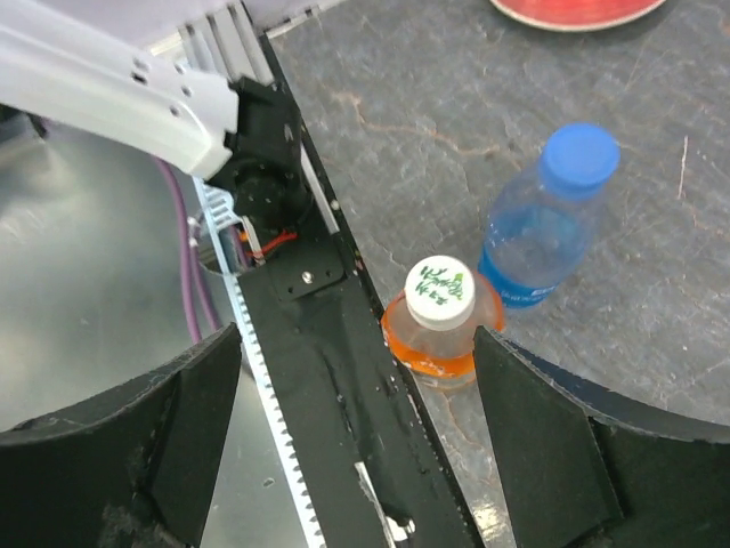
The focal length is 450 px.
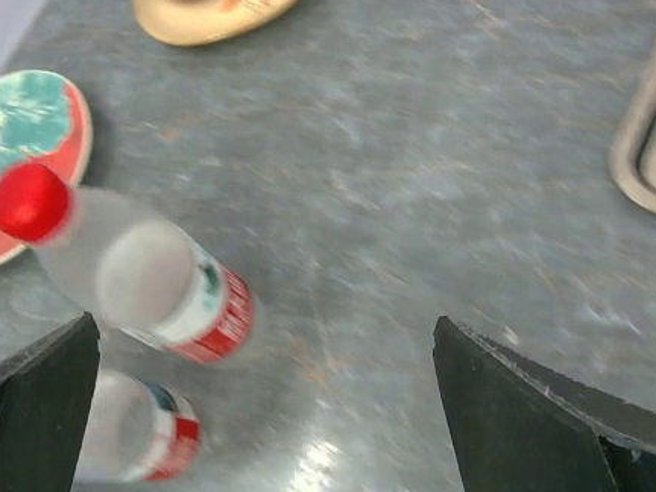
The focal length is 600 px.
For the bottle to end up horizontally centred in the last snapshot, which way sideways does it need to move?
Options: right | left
right
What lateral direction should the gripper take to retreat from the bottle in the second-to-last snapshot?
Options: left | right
left
